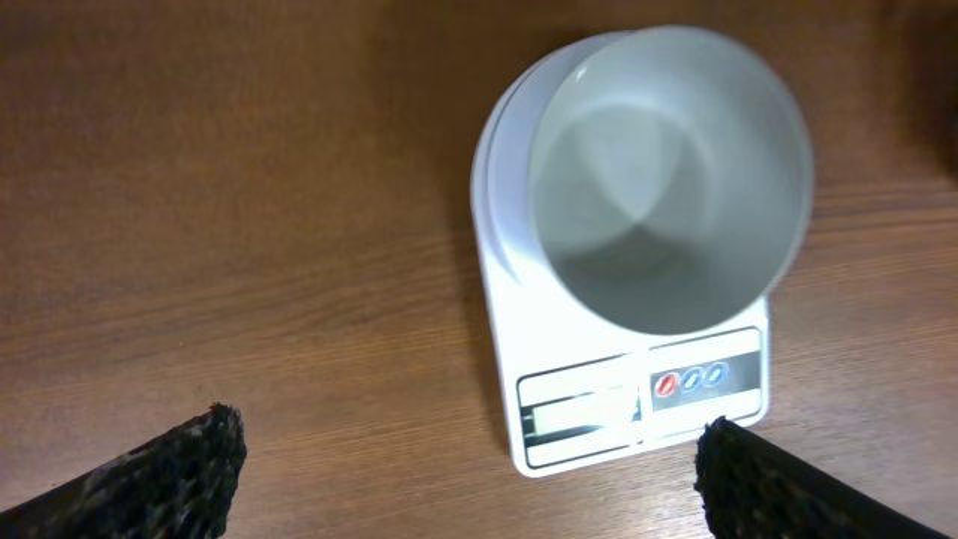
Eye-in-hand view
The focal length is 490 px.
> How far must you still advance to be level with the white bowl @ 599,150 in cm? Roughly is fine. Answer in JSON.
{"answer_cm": 16}
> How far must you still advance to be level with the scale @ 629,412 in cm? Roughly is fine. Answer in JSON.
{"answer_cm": 14}
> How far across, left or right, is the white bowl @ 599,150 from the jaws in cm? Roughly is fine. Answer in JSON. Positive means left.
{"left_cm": -6}
